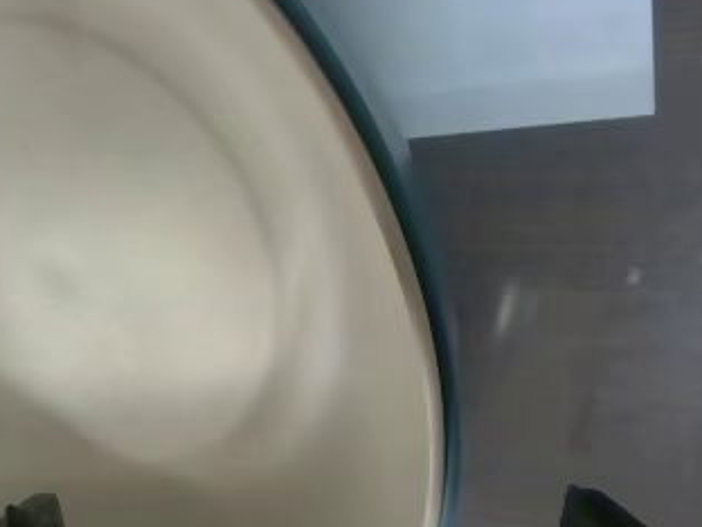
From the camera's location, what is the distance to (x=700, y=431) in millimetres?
154

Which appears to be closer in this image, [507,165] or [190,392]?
[507,165]

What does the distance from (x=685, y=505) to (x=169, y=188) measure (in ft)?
0.432

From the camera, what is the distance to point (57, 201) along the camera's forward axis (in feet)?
0.575

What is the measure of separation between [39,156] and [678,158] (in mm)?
140

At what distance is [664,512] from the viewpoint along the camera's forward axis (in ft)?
0.535

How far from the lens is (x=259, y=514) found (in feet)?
0.562

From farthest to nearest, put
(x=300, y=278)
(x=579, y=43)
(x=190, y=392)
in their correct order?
(x=190, y=392) → (x=300, y=278) → (x=579, y=43)

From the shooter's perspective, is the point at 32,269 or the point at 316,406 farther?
the point at 32,269

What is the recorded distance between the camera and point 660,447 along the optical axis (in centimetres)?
15.8

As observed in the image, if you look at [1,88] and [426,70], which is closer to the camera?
[426,70]

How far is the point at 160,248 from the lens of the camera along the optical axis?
170 millimetres

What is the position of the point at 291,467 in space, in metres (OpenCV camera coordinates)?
(-0.014, 0.047, 0.169)

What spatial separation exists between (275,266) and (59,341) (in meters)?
0.073

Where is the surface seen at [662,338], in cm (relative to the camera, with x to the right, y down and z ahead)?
(6.2, 1.5, 15.0)

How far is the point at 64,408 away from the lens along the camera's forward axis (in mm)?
198

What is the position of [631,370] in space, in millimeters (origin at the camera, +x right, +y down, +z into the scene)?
(57, 22, 154)

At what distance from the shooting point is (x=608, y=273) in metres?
0.149

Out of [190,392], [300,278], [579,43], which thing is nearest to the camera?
[579,43]

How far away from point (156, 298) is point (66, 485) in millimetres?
62

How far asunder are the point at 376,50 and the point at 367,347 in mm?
61

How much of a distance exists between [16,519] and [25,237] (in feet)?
0.388

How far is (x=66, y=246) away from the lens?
180 mm
